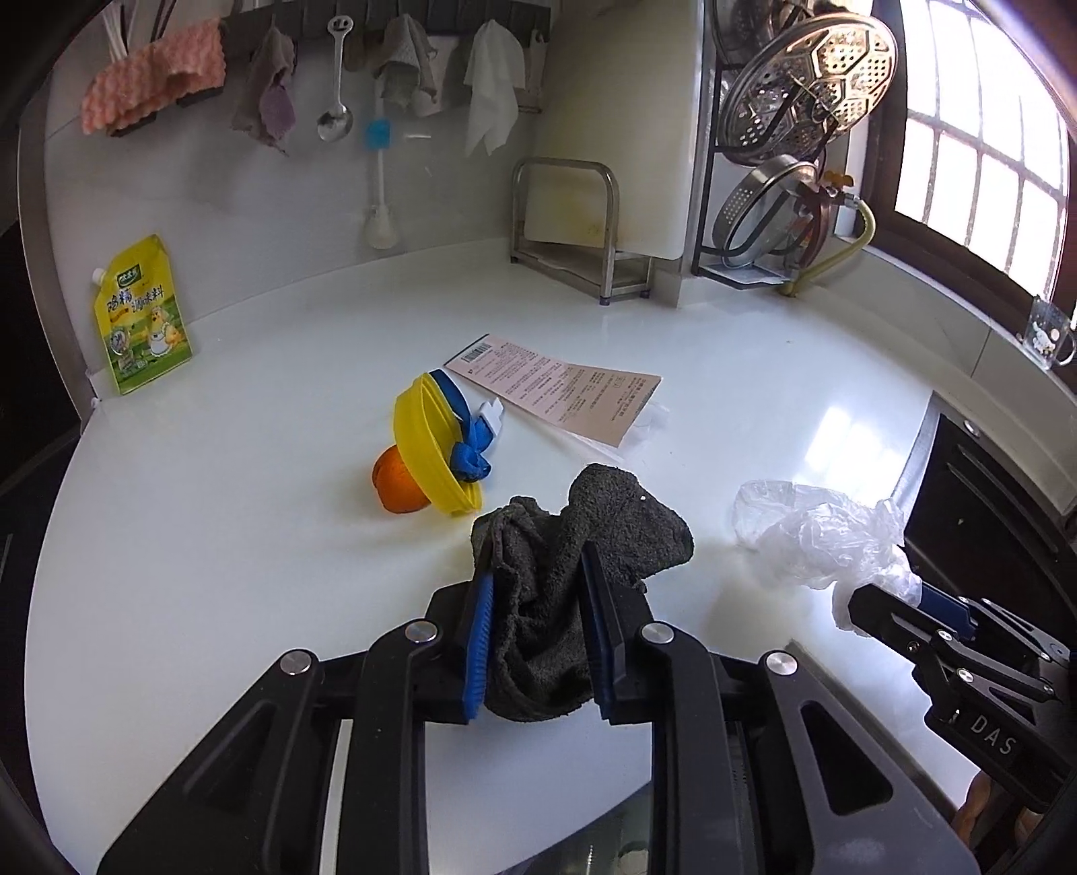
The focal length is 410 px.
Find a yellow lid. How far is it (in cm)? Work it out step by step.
Pixel: (424, 423)
Edges: (411, 385), (454, 514)
Size in pixels = √((454 − 411)² + (514 − 385)²) = 136 px
True size ≈ 6.8 cm
Distance = focal length × true size ÷ size in pixels = 410 × 6.8 ÷ 136 = 20.5 cm
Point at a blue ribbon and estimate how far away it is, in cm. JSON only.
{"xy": [469, 466], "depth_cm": 21.3}
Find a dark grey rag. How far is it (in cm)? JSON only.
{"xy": [536, 678], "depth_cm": 10.1}
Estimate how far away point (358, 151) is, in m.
0.381
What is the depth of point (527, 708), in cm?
9.8
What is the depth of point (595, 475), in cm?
13.4
